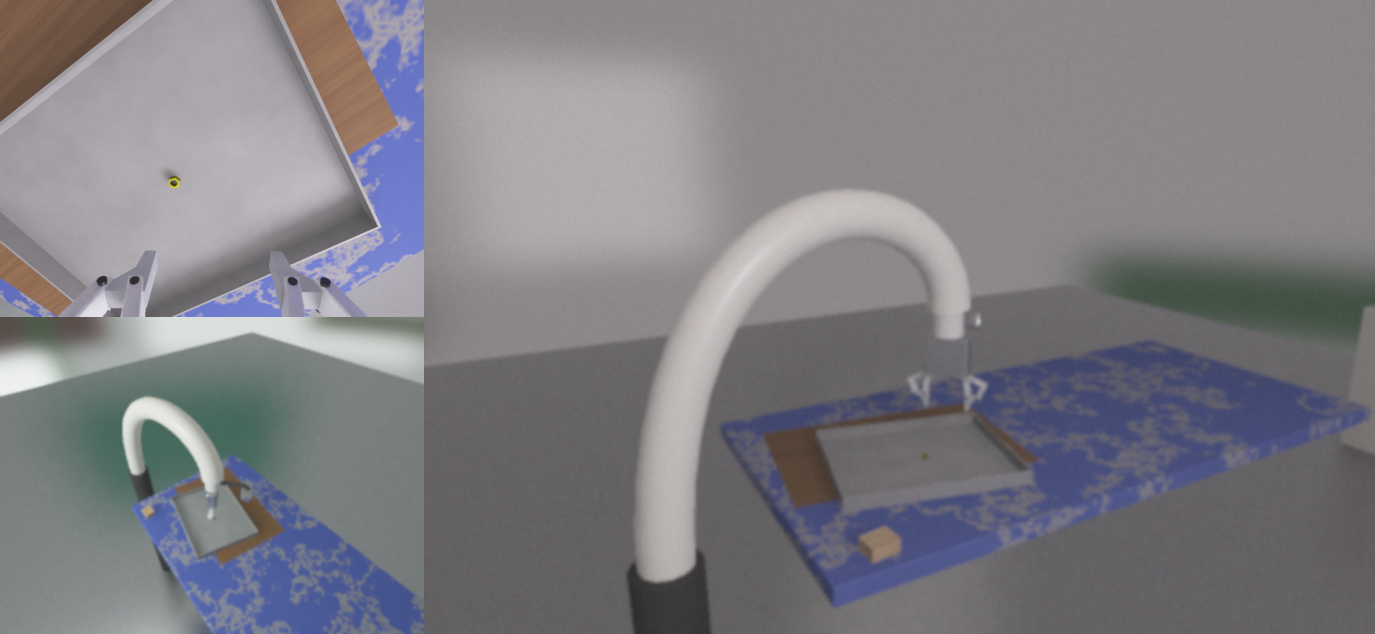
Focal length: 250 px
What's the as-the-crow-flies distance from the tray @ x=194, y=126 to the nut @ x=171, y=183 in metres? Digits only. Answer: 0.058
What's the as-the-crow-flies distance from the spot at pixel x=370, y=234 to the spot at pixel x=111, y=68 in metres? Digits only. Answer: 0.284
What's the as-the-crow-flies distance from the spot at pixel x=355, y=224 to the spot at pixel x=409, y=22 in metres? Digits only. Answer: 0.169
